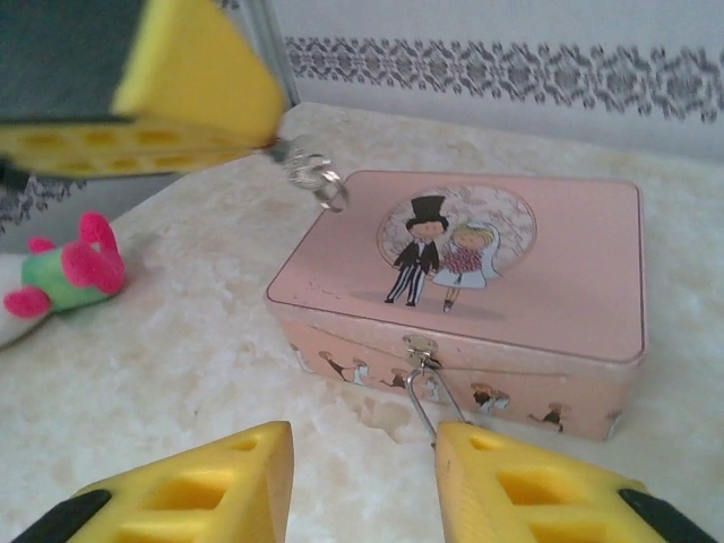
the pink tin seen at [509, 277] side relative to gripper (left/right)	right
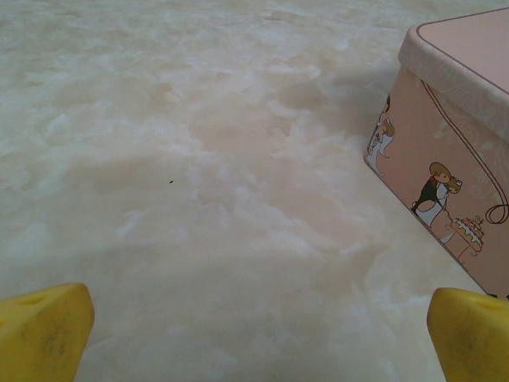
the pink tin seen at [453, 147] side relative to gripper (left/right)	right
